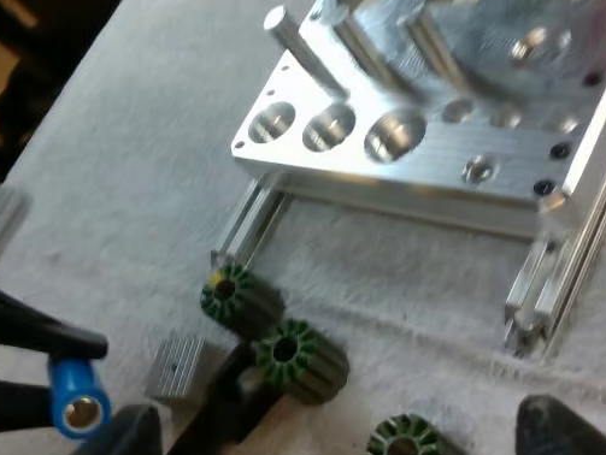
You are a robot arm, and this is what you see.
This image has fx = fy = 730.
Of the spot at [4, 256] and the spot at [306, 211], the one with the larger depth is the spot at [4, 256].
Of the spot at [92, 343] and the small silver block at [178, 366], the one with the larger depth is the small silver block at [178, 366].
The spot at [433, 312] lies at roughly 41.7 centimeters from the camera.
From where the picture was taken, the spot at [502, 69] is about 41.0 centimeters away.
From the viewpoint of this photo, the spot at [372, 57] is 46.2 centimeters away.
The distance between the lens and the spot at [287, 342] is 41.6 centimeters.
The straight-line distance between the spot at [372, 57] and the small silver block at [178, 366] is 23.0 centimeters.
